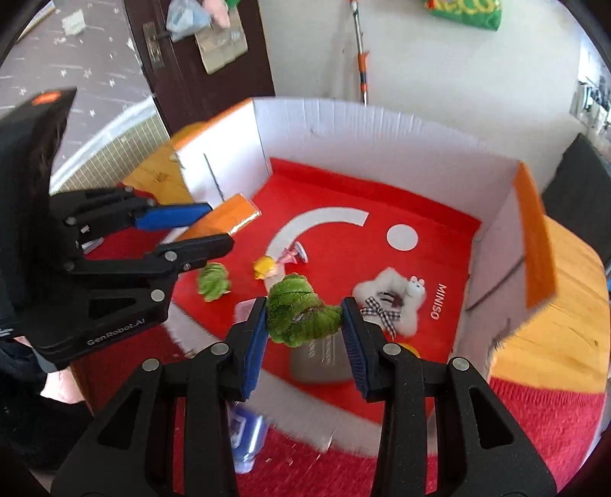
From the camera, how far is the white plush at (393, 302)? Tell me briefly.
I'd estimate 16.7 centimetres.

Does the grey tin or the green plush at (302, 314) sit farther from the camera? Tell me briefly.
The grey tin is more distant.

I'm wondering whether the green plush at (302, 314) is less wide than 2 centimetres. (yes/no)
no

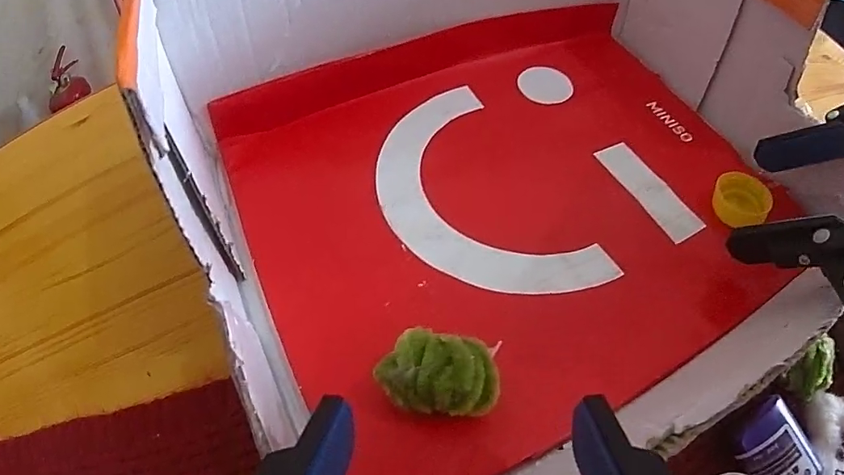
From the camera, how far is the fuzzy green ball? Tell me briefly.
I'd estimate 14.2 centimetres.

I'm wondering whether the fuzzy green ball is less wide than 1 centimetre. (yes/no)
no

